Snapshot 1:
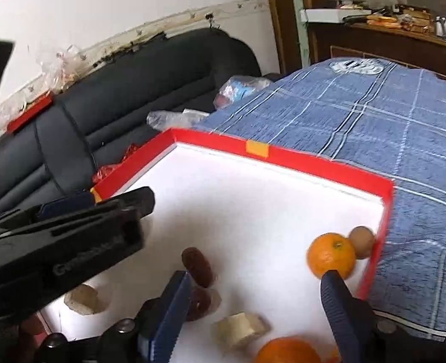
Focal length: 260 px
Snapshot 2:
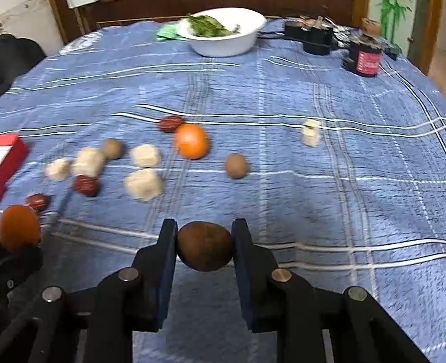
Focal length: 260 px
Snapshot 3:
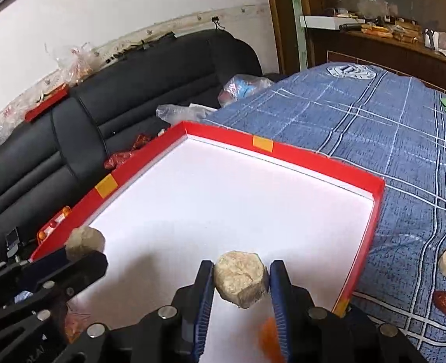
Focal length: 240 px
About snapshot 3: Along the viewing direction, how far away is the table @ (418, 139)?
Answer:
I'd say 24.2 centimeters.
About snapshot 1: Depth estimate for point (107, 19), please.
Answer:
Somewhere near 92.4 centimeters.
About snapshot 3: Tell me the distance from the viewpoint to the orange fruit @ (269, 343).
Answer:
Its depth is about 10.3 centimeters.
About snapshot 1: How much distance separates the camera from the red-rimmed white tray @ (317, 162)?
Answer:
It's 20.8 centimeters away.
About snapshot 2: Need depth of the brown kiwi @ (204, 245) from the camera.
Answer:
That's 10.3 centimeters.
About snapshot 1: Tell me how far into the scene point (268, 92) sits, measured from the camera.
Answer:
40.8 centimeters.
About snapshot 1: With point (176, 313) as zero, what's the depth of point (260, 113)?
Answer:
Roughly 27.4 centimeters farther from the camera.
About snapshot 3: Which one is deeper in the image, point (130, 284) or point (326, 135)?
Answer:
Looks like point (326, 135).
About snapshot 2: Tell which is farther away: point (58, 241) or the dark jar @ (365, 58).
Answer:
Farther: the dark jar @ (365, 58)
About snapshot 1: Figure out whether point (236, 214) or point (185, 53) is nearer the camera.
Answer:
Point (236, 214) is closer to the camera.
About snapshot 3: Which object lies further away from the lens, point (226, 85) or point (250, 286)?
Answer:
Point (226, 85), I'd say.
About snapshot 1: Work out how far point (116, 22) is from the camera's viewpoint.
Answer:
Looks like 95.1 centimeters.
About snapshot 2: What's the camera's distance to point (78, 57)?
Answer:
It's about 43.9 centimeters away.
